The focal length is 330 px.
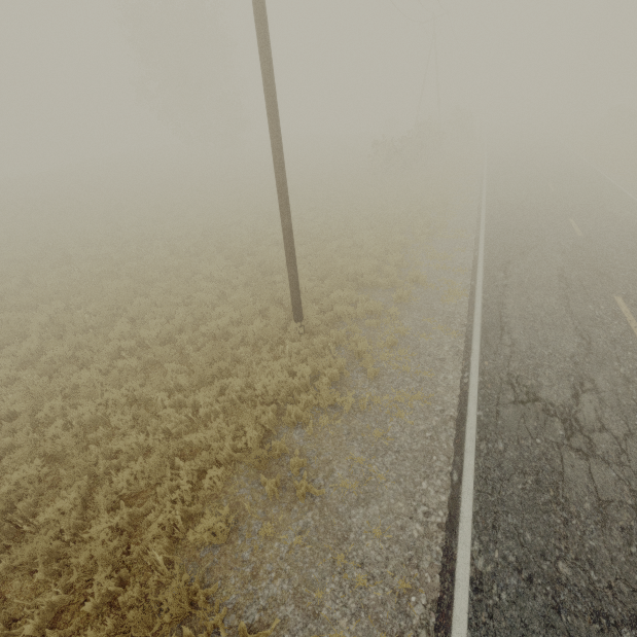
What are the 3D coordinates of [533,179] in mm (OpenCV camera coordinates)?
(14084, -9097, 21696)

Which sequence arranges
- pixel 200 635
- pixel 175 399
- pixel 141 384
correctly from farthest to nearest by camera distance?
pixel 141 384, pixel 175 399, pixel 200 635

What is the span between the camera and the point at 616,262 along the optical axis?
1137 cm

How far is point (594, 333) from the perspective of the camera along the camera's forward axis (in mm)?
8299

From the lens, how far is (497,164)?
26.9 m

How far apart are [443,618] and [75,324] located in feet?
37.5

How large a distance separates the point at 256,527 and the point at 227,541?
0.47 metres

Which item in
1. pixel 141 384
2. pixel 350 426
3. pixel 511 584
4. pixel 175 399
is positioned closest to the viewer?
pixel 511 584

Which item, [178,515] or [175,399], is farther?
[175,399]

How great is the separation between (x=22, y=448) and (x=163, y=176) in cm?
2994

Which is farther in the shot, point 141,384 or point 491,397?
point 141,384

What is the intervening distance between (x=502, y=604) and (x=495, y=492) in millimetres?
1503

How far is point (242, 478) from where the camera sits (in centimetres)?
602

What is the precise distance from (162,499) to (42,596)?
1888 mm

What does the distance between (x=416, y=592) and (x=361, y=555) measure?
819 millimetres

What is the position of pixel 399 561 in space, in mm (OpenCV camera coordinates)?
(1171, 3504, 4739)

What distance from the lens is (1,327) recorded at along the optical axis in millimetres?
10680

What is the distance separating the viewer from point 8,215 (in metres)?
21.7

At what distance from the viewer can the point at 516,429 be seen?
20.4 ft

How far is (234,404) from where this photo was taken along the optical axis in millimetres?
7636

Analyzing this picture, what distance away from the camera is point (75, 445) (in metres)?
6.54
